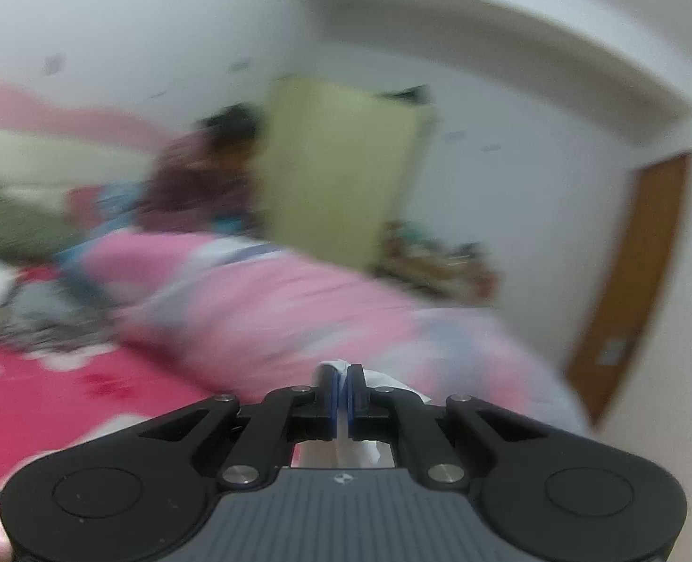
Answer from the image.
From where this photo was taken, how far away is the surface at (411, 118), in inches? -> About 77.1 in.
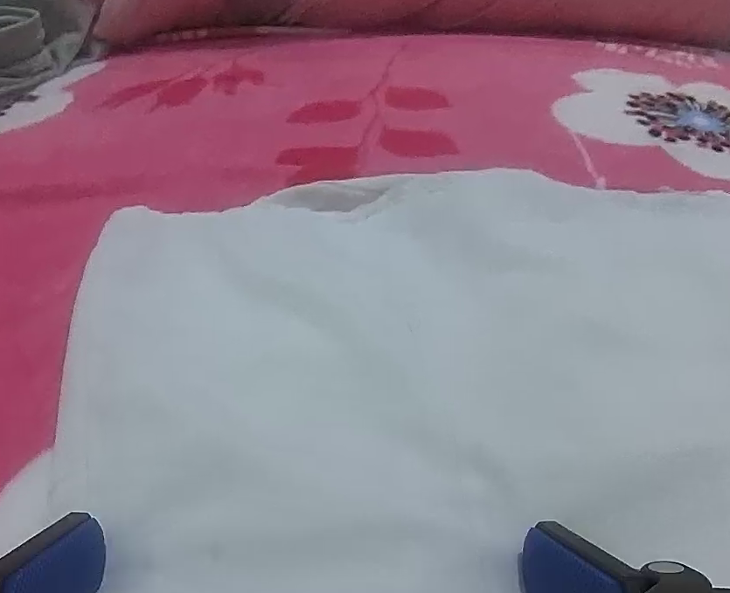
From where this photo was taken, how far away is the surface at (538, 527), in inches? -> About 5.2 in.
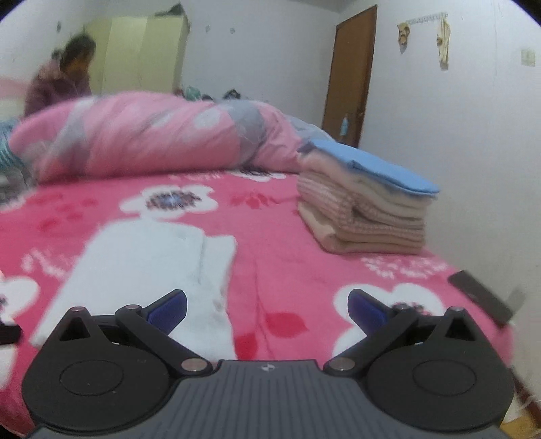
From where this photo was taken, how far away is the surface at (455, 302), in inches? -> About 12.3 in.
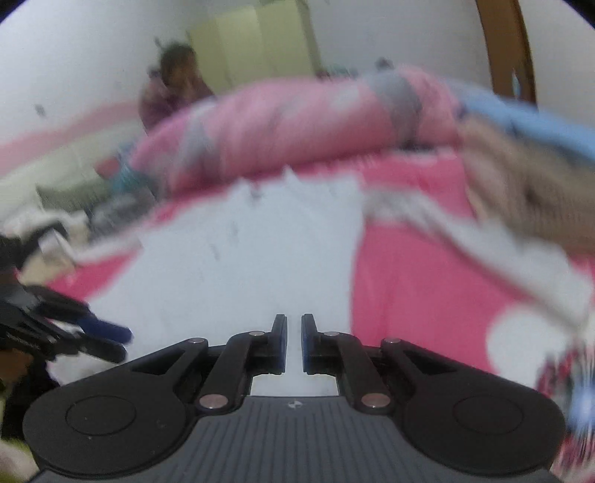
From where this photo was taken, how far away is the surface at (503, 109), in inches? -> About 8.9 in.
